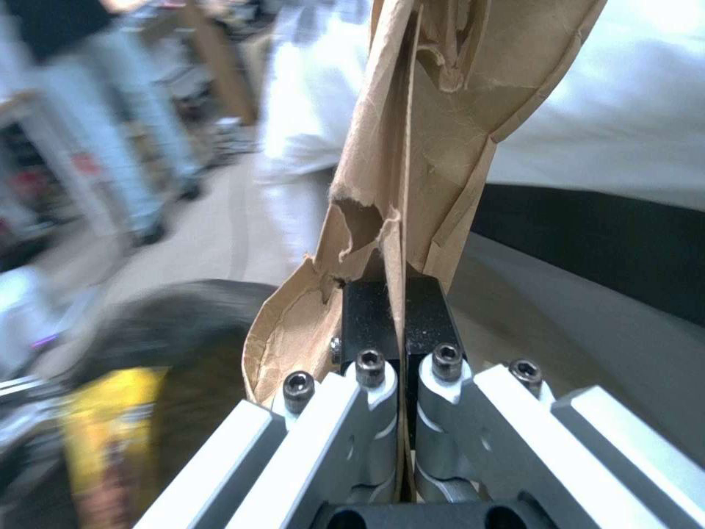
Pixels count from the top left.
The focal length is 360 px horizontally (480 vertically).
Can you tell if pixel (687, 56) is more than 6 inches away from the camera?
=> Yes
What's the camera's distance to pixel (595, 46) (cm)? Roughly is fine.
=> The camera is 28 centimeters from pixel (595, 46).
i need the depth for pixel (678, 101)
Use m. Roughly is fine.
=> Roughly 0.25 meters.
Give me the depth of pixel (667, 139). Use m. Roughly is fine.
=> 0.26 meters.
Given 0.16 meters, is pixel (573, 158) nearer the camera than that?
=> No
